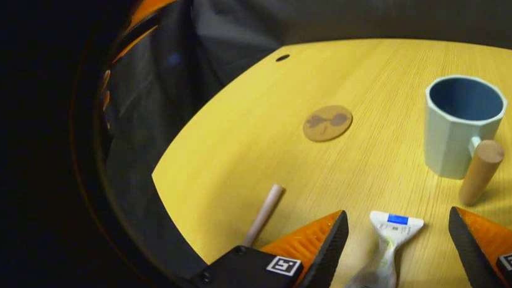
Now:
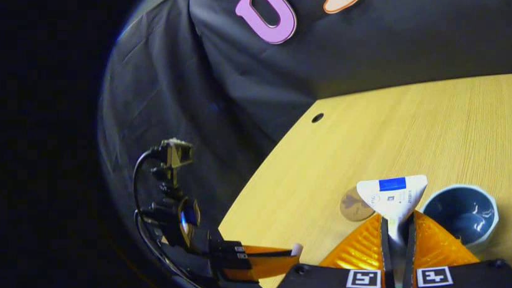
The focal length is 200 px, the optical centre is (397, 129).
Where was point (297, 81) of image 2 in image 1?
[271, 24]
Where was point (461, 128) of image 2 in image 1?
[434, 74]
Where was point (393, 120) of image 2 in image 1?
[366, 62]
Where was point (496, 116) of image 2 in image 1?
[466, 70]
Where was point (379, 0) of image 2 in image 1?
out of view
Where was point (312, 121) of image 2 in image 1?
[277, 60]
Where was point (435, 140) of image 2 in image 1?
[409, 79]
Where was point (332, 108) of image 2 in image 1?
[300, 51]
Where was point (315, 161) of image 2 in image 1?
[276, 92]
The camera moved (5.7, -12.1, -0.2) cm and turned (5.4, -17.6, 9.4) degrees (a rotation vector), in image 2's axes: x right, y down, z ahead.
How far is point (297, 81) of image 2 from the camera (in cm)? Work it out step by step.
In image 1: (271, 24)
Lens distortion: too large to triangulate
Depth by eye ≈ 75.6 cm
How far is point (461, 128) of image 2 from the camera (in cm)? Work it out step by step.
In image 1: (434, 74)
Lens distortion: too large to triangulate
Depth by eye ≈ 39.5 cm
